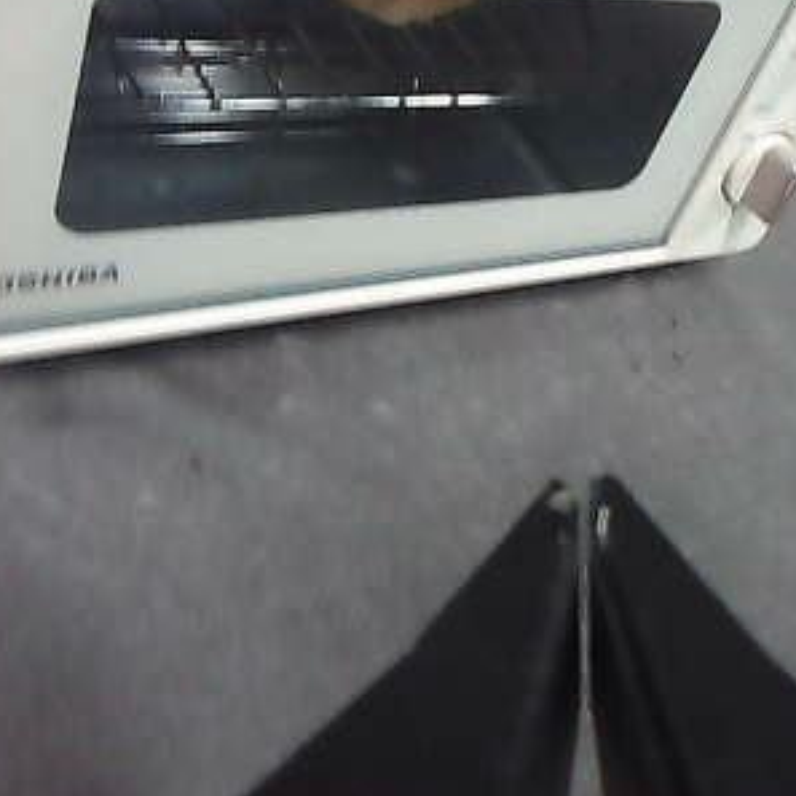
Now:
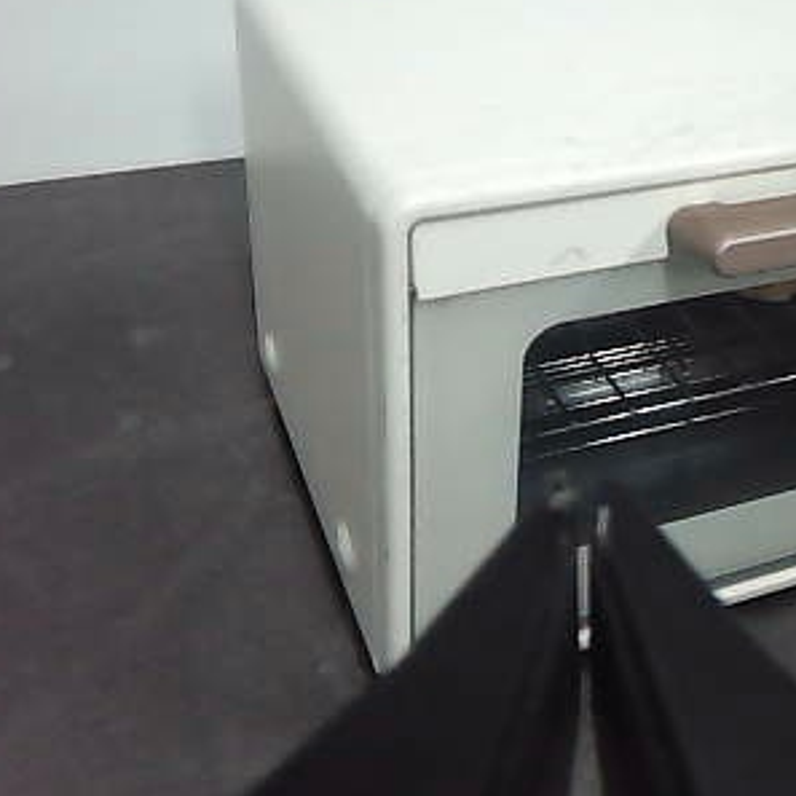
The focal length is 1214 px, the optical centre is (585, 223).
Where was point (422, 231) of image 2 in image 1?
out of view
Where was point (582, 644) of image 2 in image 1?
on the gripper
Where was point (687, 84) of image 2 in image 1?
out of view
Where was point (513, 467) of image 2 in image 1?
[63, 132]
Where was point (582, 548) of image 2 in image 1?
on the gripper
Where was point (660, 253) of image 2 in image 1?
out of view
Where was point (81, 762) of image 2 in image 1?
out of view
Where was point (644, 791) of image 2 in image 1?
on the gripper
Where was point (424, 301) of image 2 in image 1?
out of view
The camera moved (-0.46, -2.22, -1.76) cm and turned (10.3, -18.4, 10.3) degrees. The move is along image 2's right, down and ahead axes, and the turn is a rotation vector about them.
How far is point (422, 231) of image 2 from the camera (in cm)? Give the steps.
In image 1: out of view, so can't triangulate
Depth by eye ≈ 30.7 cm
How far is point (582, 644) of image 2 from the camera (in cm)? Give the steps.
In image 1: it moves with the camera, so can't triangulate
Depth by eye ≈ 10.9 cm
